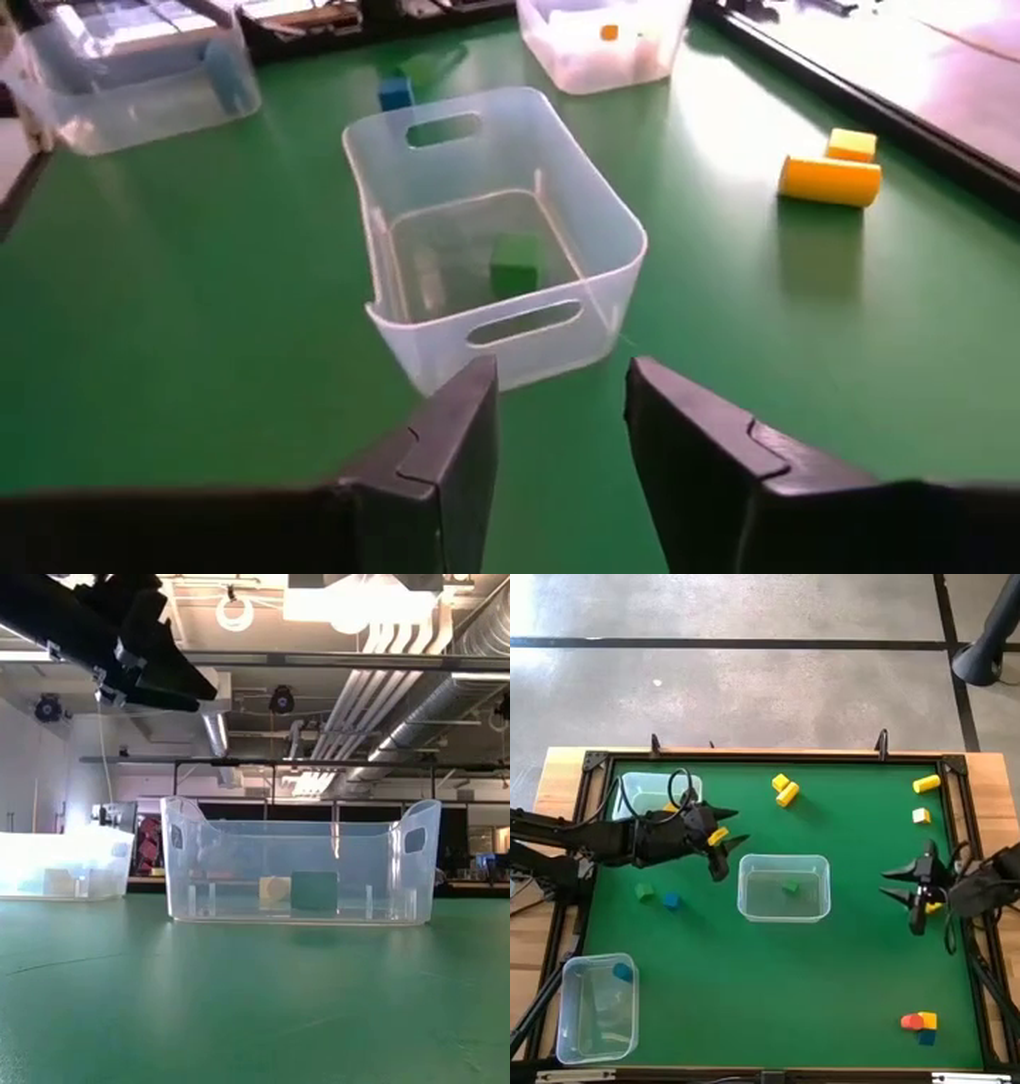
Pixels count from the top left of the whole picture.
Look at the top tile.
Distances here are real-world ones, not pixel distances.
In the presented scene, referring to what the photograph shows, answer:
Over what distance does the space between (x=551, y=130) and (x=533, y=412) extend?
0.608ft

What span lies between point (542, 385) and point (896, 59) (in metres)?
0.536

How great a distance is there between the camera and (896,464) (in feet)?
0.829

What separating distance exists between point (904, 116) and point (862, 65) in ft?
0.444

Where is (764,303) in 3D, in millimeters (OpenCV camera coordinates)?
(153, 9, 326)

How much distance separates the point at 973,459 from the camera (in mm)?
252

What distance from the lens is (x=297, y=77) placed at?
592 millimetres

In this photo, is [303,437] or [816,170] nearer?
[303,437]

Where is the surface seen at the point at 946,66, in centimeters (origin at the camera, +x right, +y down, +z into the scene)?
(42.7, -22.5, 51.9)

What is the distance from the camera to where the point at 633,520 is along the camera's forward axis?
0.243 metres

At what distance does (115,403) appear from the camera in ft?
0.994

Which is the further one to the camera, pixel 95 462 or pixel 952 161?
pixel 952 161

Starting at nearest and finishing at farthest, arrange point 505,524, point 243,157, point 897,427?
point 505,524, point 897,427, point 243,157

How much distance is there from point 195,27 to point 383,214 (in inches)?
15.58

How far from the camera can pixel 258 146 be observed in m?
0.494

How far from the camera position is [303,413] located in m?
0.291

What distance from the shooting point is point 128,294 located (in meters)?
0.366
